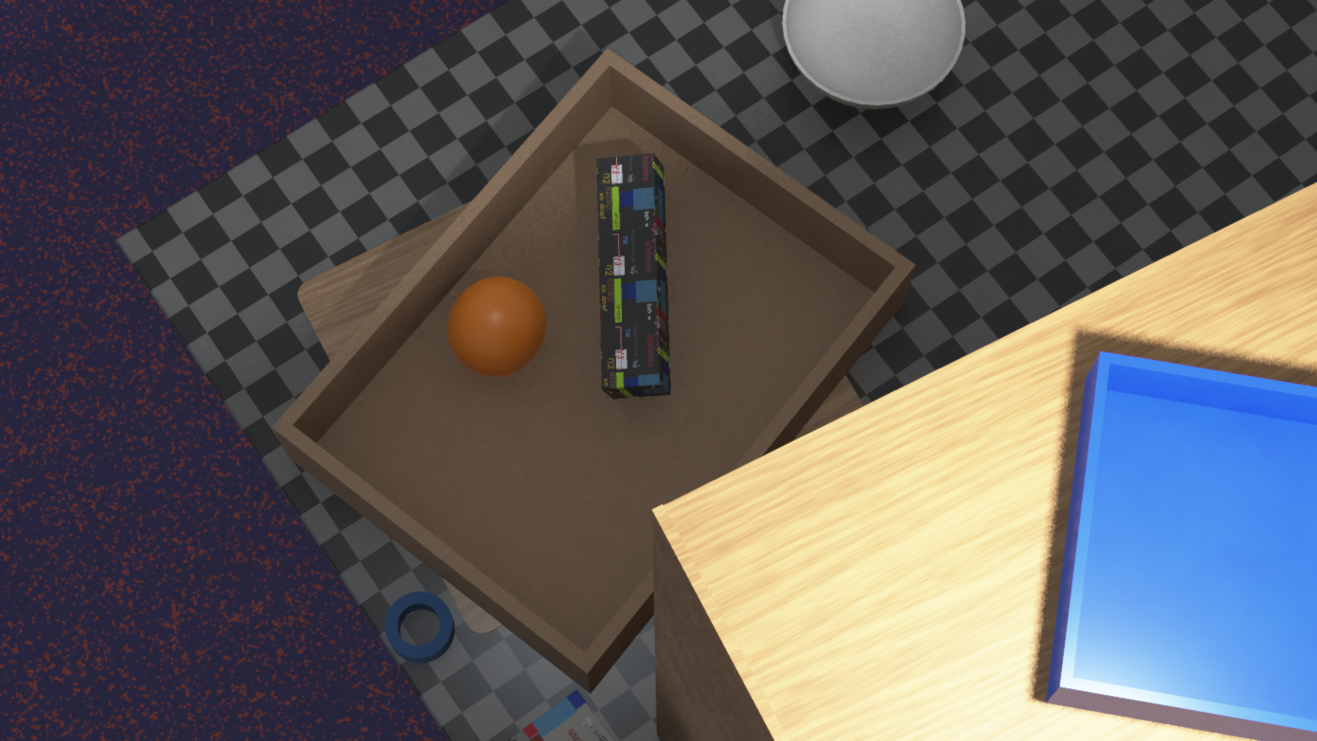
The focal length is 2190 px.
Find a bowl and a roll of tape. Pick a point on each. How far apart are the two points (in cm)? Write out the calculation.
Bowl: pixel (874, 47), depth ~ 181.0 cm
Roll of tape: pixel (409, 606), depth ~ 164.1 cm
Difference across the image ~ 57.5 cm
Depth difference = 181.0 - 164.1 = 16.9 cm
Straight-line distance = sqrt(difference across the image**2 + depth difference**2) = sqrt(57.5**2 + 16.9**2) = 59.9 cm
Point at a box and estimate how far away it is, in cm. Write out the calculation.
Pixel: (633, 276)
Edge pixels: (629, 155), (636, 397)
Size in pixels = sqrt((636 - 629)**2 + (397 - 155)**2) = 242 px
Physical size ~ 19.1 cm
Distance = focal length * physical size / size in pixels = 2190 * 19.1 / 242 = 172.8 cm
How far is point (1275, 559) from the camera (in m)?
1.041
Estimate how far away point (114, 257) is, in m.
2.560
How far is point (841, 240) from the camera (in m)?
1.697
